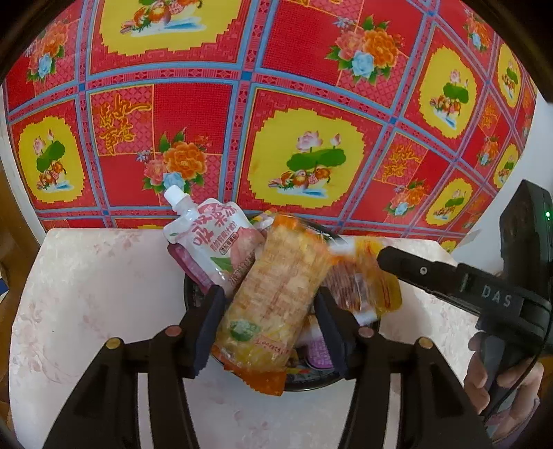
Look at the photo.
1. Tell me the distance from the camera to the spot at pixel column 376, row 287.
Looks like 14.8 cm.
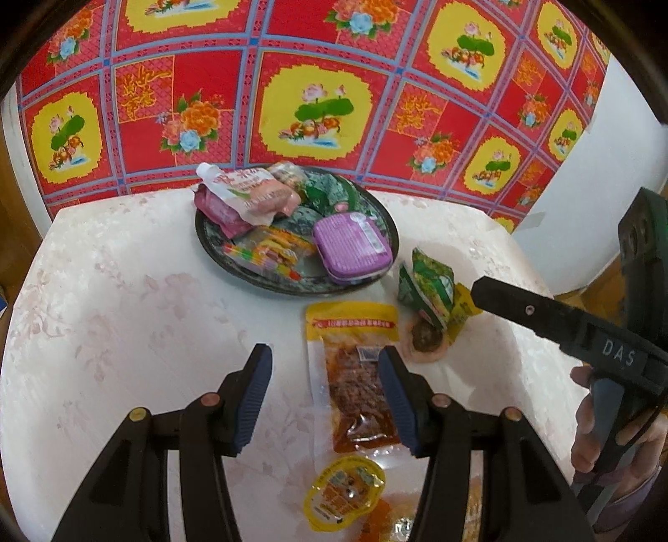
2. Tell me the distance from the camera to the spot at pixel column 425, row 347.
Looks like 17.2 cm.
